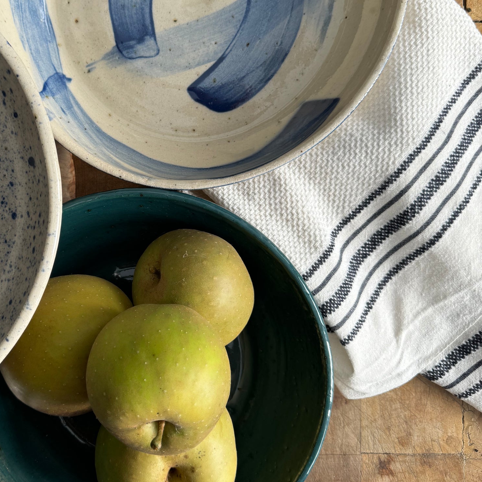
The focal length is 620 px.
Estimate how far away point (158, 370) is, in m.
0.390
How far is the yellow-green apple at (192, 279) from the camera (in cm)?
44.4
